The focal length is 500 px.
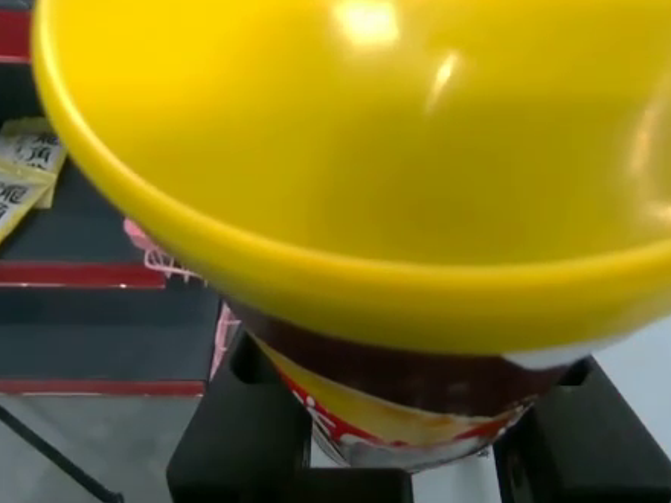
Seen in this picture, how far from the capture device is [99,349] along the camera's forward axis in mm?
1143

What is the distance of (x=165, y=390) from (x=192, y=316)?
175mm

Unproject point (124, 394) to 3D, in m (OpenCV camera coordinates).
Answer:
(-0.472, 0.321, 1.145)

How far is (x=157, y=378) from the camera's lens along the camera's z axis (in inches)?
43.83

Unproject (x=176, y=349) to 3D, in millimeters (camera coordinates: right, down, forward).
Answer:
(-357, 223, 1147)

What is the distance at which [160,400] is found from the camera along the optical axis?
3.881 ft

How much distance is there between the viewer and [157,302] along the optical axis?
120.4cm

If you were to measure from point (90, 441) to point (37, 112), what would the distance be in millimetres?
706

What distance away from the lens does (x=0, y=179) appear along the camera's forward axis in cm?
84.9

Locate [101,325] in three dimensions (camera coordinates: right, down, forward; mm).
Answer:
(-535, 171, 1174)

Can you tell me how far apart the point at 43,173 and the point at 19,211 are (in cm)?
8.4

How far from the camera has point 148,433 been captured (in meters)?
1.146

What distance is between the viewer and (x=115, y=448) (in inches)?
44.43

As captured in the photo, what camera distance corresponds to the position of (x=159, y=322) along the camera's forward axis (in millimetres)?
1180

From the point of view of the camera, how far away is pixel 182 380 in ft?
3.650

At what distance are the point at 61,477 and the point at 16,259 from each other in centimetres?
56.2
